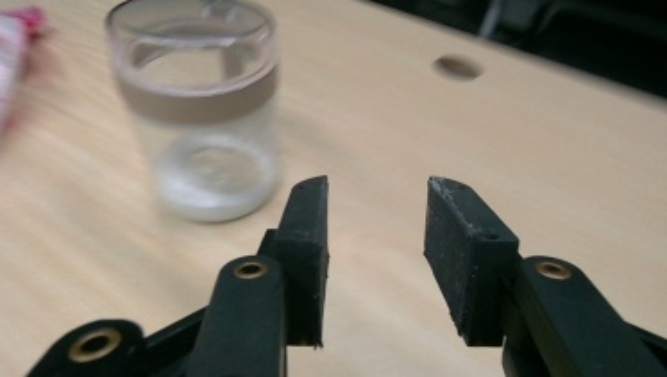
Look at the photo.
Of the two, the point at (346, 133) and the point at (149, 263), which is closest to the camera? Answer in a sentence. Depth-wise, of the point at (346, 133) and the point at (149, 263), the nearer is the point at (149, 263).
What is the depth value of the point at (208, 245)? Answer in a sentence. From the viewpoint of this photo, the point at (208, 245) is 22 centimetres away.
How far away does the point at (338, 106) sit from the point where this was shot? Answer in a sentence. From the lens, the point at (338, 106) is about 33 centimetres away.
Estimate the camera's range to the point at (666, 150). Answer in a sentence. The camera's distance to the point at (666, 150) comes out to 34 centimetres.
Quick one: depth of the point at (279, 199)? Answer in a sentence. Measured from the camera, the point at (279, 199) is 25 centimetres away.
